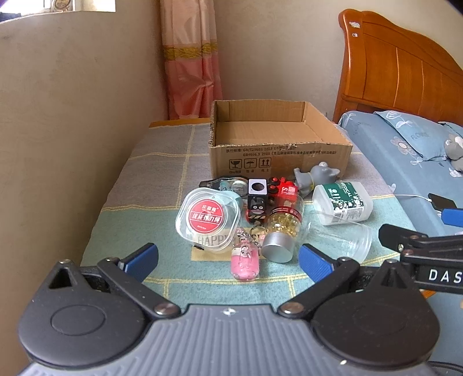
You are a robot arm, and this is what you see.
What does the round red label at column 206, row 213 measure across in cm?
Approximately 4.3 centimetres
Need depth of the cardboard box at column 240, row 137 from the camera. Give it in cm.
Approximately 46.2 centimetres
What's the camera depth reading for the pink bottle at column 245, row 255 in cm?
Approximately 24.3 centimetres
